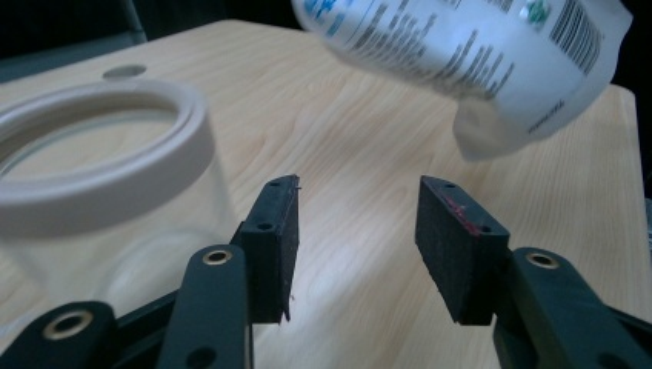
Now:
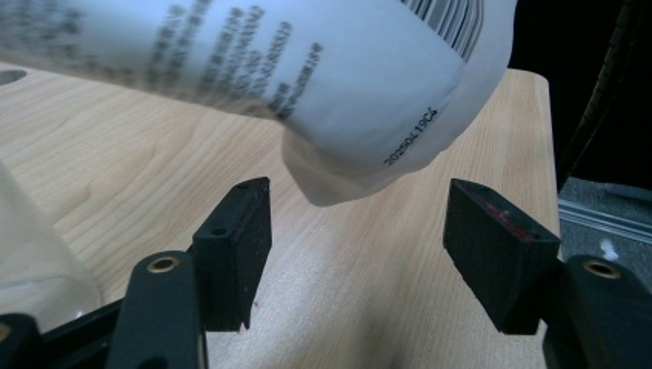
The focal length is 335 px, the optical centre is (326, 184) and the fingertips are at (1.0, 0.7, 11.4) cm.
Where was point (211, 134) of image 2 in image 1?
[310, 128]
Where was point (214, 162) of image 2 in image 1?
[317, 152]
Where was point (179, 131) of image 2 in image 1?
[282, 123]
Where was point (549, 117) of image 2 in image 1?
[636, 125]
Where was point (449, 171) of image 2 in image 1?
[538, 162]
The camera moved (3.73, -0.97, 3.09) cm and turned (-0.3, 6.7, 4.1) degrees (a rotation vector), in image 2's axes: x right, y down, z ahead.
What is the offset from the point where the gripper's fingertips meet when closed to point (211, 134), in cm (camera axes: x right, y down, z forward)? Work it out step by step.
Same point in image 1: (310, 128)
Lens distortion: small
With the camera's turn undone = (310, 128) rotated by (0.3, -6.7, -4.1) degrees = (266, 128)
Disparity in x = 266 - 211 = 55 px
Pixels from centre = 266 - 326 = -60 px
Depth = (focal length · move right - pixels from centre · move ahead) / disparity = (335 · 3.73 - (-60) · 3.09) / 55 = (1249.55 - (-185.4)) / 55 = 1434.95 / 55 = 26.1 cm
Right of the camera = (x - centre x) · depth / focal length = (211 - 326) · 26.1 / 335 = -9.0 cm
Down from the camera = (y - centre y) · depth / focal length = (134 - 184) · 26.1 / 335 = -3.9 cm
Offset = (right, down, depth) - fingertips = (-9.0, -3.9, 26.1) - (1.0, 0.7, 11.4) = (-10.0, -4.6, 14.7) cm
Between the fingers? no
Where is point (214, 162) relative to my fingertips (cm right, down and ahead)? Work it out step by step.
Same point in image 1: (317, 152)
Lens distortion: small
With the camera's turn undone = (317, 152) rotated by (0.3, -6.7, -4.1) degrees = (275, 152)
Disparity in x = 275 - 214 = 61 px
Pixels from centre = 275 - 326 = -51 px
Depth = (focal length · move right - pixels from centre · move ahead) / disparity = (335 · 3.73 - (-51) · 3.09) / 61 = (1249.55 - (-157.59)) / 61 = 1407.14 / 61 = 23.1 cm
Right of the camera = (x - centre x) · depth / focal length = (214 - 326) · 23.1 / 335 = -7.7 cm
Down from the camera = (y - centre y) · depth / focal length = (162 - 184) · 23.1 / 335 = -1.5 cm
Offset = (right, down, depth) - fingertips = (-7.7, -1.5, 23.1) - (1.0, 0.7, 11.4) = (-8.7, -2.2, 11.7) cm
Between the fingers? no
